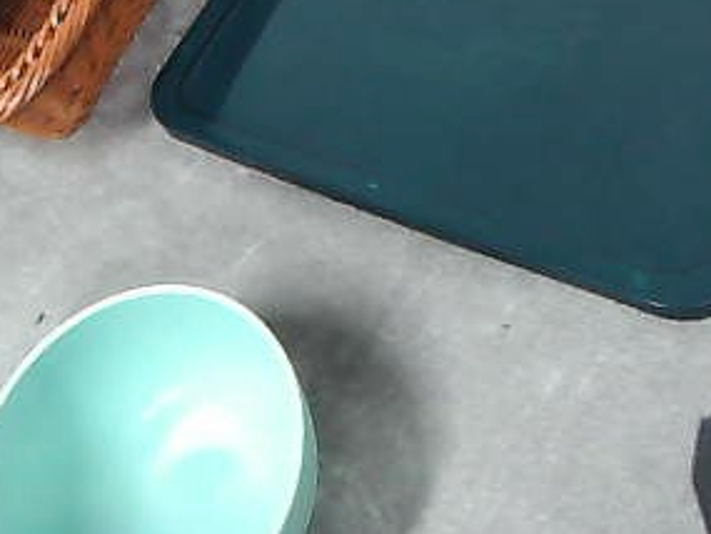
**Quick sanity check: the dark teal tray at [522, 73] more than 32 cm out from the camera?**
Yes

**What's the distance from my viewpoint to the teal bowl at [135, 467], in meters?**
0.411

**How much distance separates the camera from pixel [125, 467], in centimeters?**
41.0

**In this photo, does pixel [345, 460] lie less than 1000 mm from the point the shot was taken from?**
Yes

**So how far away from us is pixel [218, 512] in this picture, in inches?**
15.6

